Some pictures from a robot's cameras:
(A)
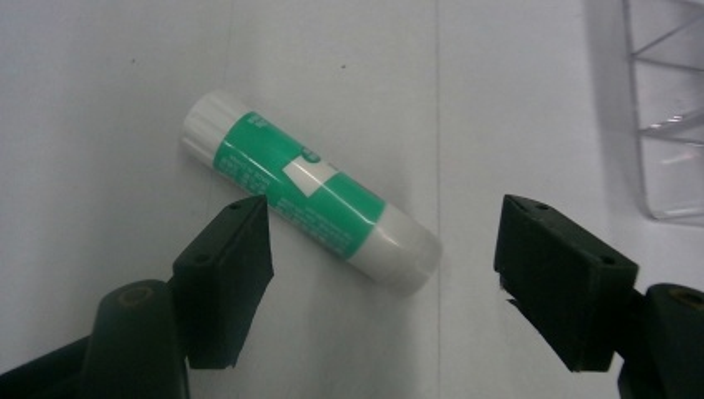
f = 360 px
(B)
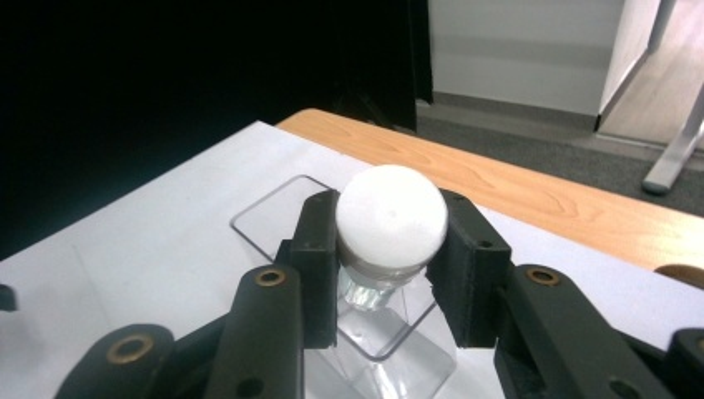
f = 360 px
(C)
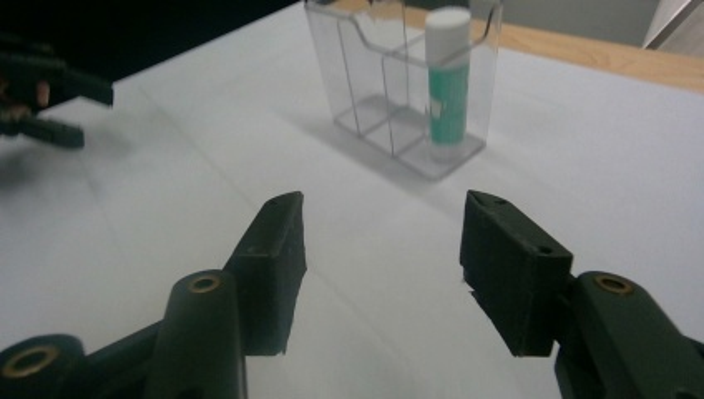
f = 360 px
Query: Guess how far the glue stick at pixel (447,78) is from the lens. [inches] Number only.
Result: 8.0
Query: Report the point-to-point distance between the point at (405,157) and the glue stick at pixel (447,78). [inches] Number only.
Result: 3.1
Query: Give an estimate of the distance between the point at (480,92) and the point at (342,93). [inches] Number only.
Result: 4.2
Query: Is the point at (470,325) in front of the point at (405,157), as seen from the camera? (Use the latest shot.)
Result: Yep.
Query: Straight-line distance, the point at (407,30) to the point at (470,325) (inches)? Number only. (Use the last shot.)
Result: 8.6
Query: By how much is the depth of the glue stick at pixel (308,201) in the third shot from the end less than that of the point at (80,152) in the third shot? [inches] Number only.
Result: 9.7
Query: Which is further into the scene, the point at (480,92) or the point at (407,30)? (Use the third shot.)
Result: point at (407,30)
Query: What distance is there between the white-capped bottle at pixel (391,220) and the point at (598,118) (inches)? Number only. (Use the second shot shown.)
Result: 64.5
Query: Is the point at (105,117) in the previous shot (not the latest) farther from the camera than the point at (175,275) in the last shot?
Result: Yep.
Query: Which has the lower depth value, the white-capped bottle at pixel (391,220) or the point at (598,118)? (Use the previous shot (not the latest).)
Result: white-capped bottle at pixel (391,220)
